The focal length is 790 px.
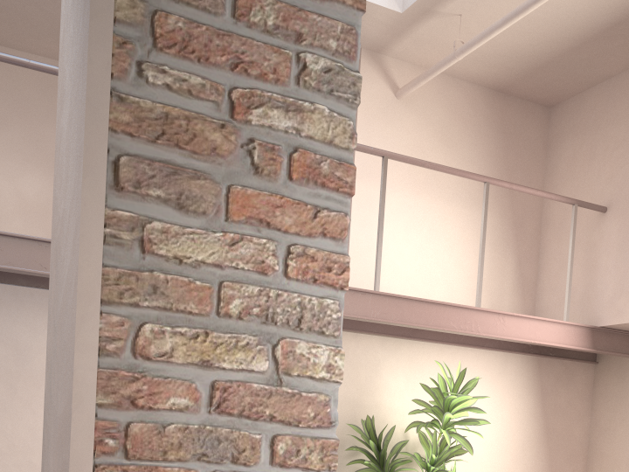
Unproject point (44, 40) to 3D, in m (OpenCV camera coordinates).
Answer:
(-2.18, -1.50, 7.33)

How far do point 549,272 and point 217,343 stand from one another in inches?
248

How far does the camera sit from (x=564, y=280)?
22.8 feet

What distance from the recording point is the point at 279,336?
1349 mm

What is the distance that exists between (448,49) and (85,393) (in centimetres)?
600

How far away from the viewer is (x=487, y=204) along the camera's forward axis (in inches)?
244

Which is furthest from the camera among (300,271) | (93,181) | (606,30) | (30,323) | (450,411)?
(606,30)

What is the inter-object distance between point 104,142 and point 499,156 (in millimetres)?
6371

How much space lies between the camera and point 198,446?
1249 mm

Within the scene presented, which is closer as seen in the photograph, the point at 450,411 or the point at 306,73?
the point at 306,73

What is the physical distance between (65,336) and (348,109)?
61 centimetres

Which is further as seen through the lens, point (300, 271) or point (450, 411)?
point (450, 411)

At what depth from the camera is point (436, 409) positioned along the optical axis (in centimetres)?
573

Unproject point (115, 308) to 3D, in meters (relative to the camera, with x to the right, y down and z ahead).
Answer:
(-0.30, 0.11, 1.25)

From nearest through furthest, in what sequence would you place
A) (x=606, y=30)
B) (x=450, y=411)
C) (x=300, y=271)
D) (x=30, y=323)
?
(x=300, y=271) → (x=30, y=323) → (x=450, y=411) → (x=606, y=30)

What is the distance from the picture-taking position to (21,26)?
7127 mm

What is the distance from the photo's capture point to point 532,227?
7.37 metres

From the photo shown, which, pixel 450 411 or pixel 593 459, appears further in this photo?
pixel 593 459

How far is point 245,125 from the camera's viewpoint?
1.39 metres

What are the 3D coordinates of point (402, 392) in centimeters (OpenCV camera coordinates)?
(71, 123, 641)

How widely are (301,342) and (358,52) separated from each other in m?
0.51

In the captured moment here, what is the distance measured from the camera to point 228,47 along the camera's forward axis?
1.40 metres

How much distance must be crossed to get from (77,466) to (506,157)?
6601 mm
